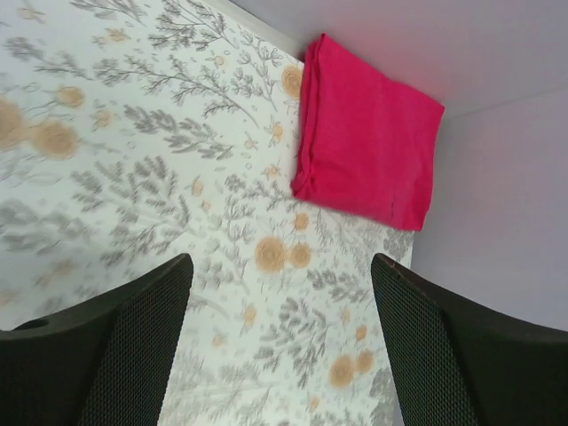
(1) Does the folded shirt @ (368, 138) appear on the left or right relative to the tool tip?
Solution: Right
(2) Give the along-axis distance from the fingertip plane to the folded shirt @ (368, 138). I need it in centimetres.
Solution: 27.0 cm
